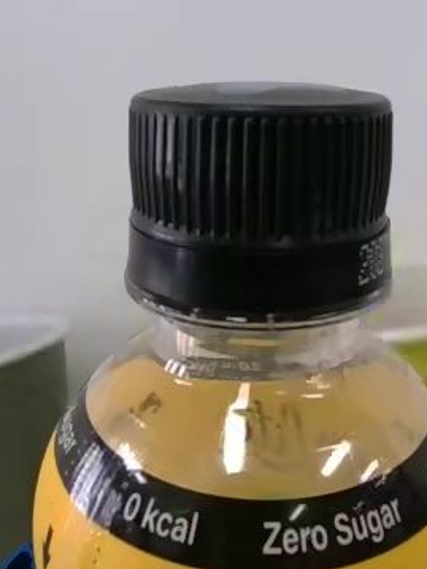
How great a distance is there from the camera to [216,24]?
375 millimetres

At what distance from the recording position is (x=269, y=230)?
0.076 m

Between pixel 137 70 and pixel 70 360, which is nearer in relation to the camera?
pixel 137 70

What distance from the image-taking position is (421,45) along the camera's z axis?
14.22 inches

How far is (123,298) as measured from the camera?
0.416 meters

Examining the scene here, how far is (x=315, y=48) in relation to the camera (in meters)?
0.370

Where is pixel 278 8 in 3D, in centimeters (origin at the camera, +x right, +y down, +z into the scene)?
(3.9, -16.3, 36.9)

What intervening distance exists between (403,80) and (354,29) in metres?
0.041

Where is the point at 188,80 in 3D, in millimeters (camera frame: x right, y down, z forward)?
(-15, -124, 382)

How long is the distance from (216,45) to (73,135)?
0.343 ft

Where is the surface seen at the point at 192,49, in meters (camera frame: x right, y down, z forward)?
(-0.012, -0.141, 0.379)

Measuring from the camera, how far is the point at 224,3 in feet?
1.222

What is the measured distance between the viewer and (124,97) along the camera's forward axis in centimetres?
39.0

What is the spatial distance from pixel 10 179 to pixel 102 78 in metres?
0.088

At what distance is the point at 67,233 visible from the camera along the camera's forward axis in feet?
1.354

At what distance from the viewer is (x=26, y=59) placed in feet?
1.289

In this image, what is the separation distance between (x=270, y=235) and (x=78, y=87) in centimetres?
34.8

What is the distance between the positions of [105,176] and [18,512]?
0.205m

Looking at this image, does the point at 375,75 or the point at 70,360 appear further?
the point at 70,360

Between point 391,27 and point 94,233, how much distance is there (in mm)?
221
